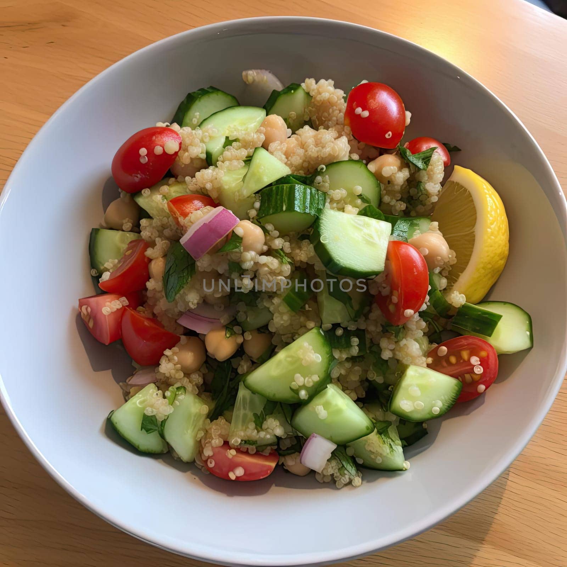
> How far away does the cherry tomato at [404, 282] sit from the point where this was shot (centimetres)? Digits only.
28.0
> Tell me how far into the scene the chickpea at [386, 166] sits, measured from the camera. Report lengths in centimetres. Digits only.
31.0
> How far from the lemon wedge at [472, 232] is the salad in bowl at [296, 280] (centimetres)? Digits only.
8.6
> what is distance of the red onion slice at [208, 231] to the camera
Report lengths in centimetres. Digits only.
27.8
> What depth does the camera see the lemon wedge at (centimetres)? Digits only.
31.0
> distance from camera to the salad in bowl (centimetres)? Digits only.
29.6
> What is the distance between the camera and the cucumber chunk at [293, 365] (centimetres)? Digits only.
28.1
